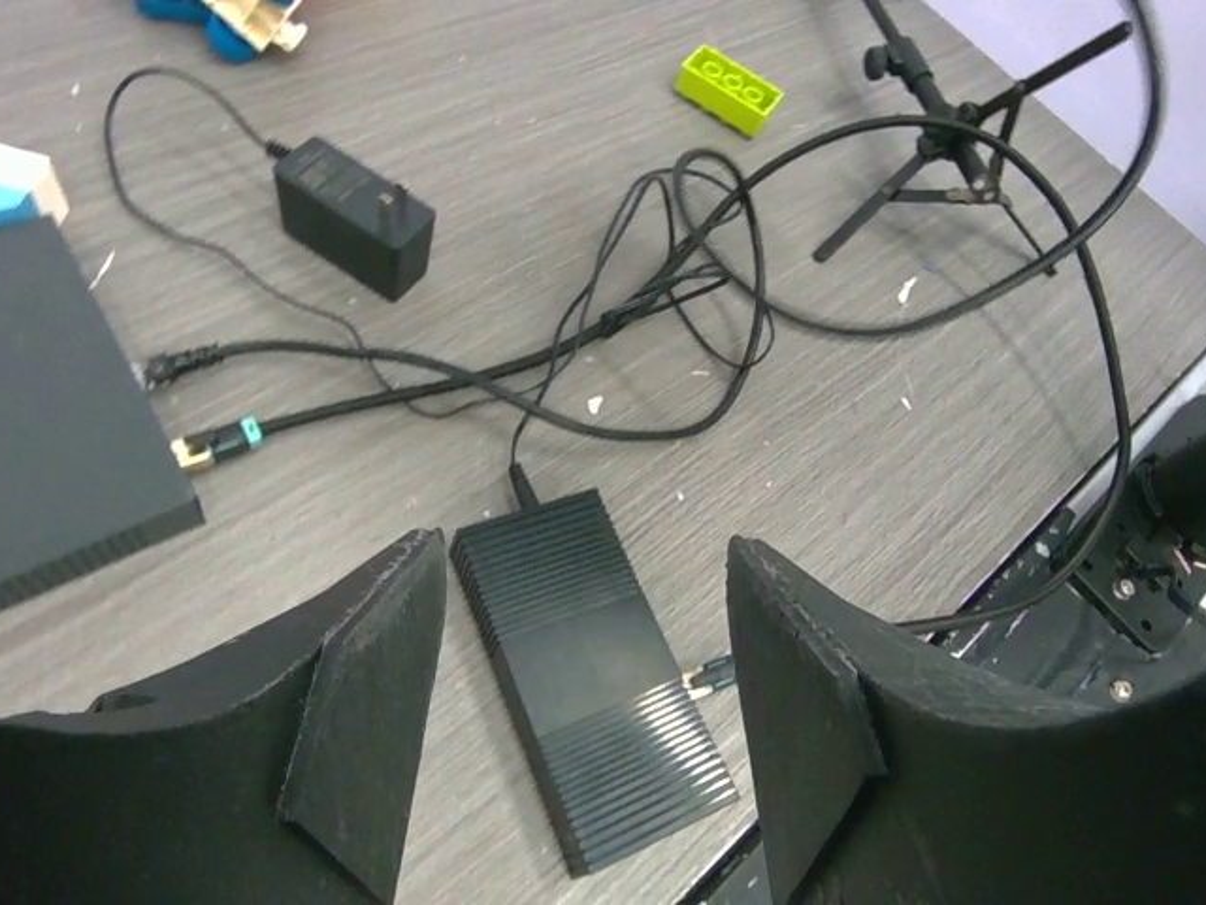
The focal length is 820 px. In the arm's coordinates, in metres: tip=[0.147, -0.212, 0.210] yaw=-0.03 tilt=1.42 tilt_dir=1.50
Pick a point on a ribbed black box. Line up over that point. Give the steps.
Ribbed black box: at (628, 764)
Going straight down, the gripper lands at: (458, 761)
Gap right in the picture ≈ 0.061 m
Gap up in the picture ≈ -0.002 m
Picture right, in the arm's axes = (cos(yaw), sin(yaw)) = (cos(-0.03), sin(-0.03)) = (1.000, -0.030)
Picture up, in the arm's axes = (-sin(yaw), cos(yaw)) = (0.030, 1.000)
Move = gap right · picture right + gap up · picture up = 0.061 · (1.000, -0.030) + (-0.002) · (0.030, 1.000) = (0.061, -0.004) m
Goal = tip + move = (0.147, -0.212) + (0.061, -0.004) = (0.208, -0.216) m
Distance to move = √(0.061² + (-0.004)²) = 0.061 m
Lined up already (within 0.02 m)? 0.061 ≥ 0.02, so no
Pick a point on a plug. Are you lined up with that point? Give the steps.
Plug: at (349, 212)
Going straight down, the gripper lands at: (458, 761)
Gap right in the picture ≈ -0.075 m
Gap up in the picture ≈ 0.228 m
Picture right, in the arm's axes = (cos(yaw), sin(yaw)) = (cos(-0.03), sin(-0.03)) = (1.000, -0.030)
Picture up, in the arm's axes = (-sin(yaw), cos(yaw)) = (0.030, 1.000)
Move = gap right · picture right + gap up · picture up = -0.075 · (1.000, -0.030) + 0.228 · (0.030, 1.000) = (-0.068, 0.230) m
Goal = tip + move = (0.147, -0.212) + (-0.068, 0.230) = (0.079, 0.018) m
Distance to move = √((-0.068)² + 0.230²) = 0.240 m
Lined up (within 0.02 m)? 0.240 ≥ 0.02, so no
